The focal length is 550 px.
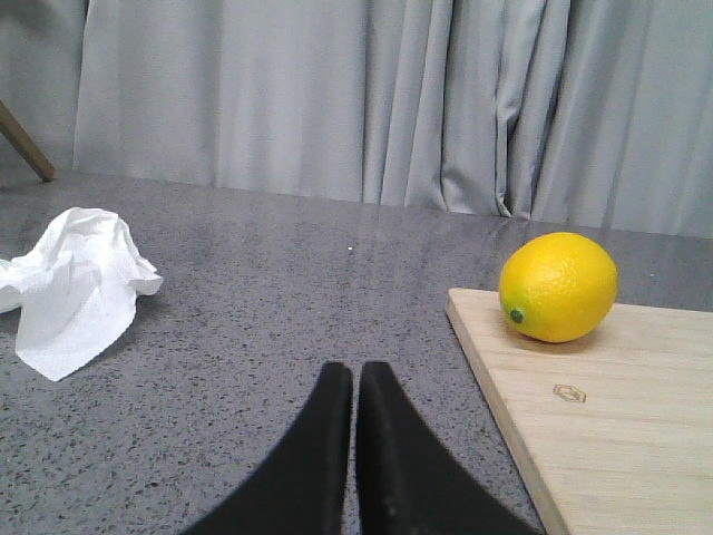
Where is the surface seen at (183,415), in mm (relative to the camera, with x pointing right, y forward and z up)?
(-87, 276, -85)

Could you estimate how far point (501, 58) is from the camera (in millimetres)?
672

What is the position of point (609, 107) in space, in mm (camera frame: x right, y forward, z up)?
(337, 738, 183)

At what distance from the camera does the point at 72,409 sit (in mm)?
270

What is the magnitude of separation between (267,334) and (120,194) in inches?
14.49

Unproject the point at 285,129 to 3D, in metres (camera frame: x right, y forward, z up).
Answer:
(-0.093, 0.715, 0.150)

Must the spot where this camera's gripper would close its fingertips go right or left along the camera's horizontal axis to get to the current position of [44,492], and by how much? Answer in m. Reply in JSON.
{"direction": "left", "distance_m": 0.124}

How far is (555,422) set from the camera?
0.901 ft

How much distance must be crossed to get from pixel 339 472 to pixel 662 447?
25.0 cm

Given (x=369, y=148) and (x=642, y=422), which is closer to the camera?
(x=642, y=422)

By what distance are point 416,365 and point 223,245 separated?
24.7cm

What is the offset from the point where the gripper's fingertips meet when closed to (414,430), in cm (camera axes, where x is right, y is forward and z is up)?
(0.9, -3.0, 0.4)

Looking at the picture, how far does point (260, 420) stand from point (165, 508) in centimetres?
6.6

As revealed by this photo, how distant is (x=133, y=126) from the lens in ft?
2.293

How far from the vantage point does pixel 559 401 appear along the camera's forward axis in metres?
0.293

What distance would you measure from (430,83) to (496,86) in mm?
81

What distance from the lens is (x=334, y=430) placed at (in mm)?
85

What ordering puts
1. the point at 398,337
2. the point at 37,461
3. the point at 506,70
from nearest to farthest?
the point at 37,461
the point at 398,337
the point at 506,70

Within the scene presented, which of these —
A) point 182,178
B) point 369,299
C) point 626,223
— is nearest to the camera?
point 369,299

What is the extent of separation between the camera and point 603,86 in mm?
718

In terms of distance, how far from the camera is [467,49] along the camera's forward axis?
26.72 inches

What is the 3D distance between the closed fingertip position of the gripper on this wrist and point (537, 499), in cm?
16.3

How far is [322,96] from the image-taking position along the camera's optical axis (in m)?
0.701

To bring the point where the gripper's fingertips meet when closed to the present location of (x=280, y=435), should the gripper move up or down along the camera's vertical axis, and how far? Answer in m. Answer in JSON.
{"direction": "down", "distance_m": 0.060}

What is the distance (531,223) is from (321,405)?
68.9cm

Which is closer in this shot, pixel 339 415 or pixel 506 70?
pixel 339 415

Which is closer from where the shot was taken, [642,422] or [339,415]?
[339,415]
